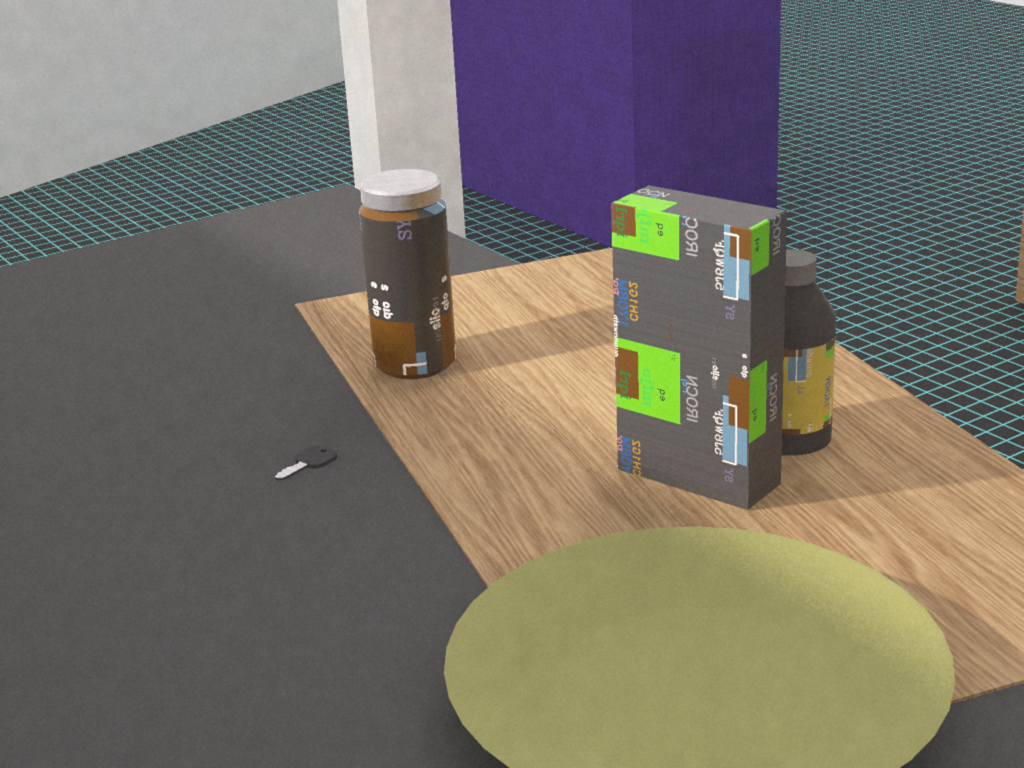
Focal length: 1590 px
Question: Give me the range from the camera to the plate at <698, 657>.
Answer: The z-distance from the camera to the plate at <698, 657> is 32 inches.

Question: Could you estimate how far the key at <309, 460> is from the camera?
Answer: The key at <309, 460> has a depth from the camera of 41 inches.

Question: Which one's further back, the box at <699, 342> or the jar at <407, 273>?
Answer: Of the box at <699, 342> and the jar at <407, 273>, the more remote from the camera is the jar.

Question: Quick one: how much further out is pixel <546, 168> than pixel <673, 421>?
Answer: Pixel <546, 168> sits deeper in the scene than pixel <673, 421>, by 121 inches.

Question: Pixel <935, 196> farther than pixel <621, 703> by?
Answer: The depth of pixel <935, 196> minus the depth of pixel <621, 703> comes out to 132 inches.

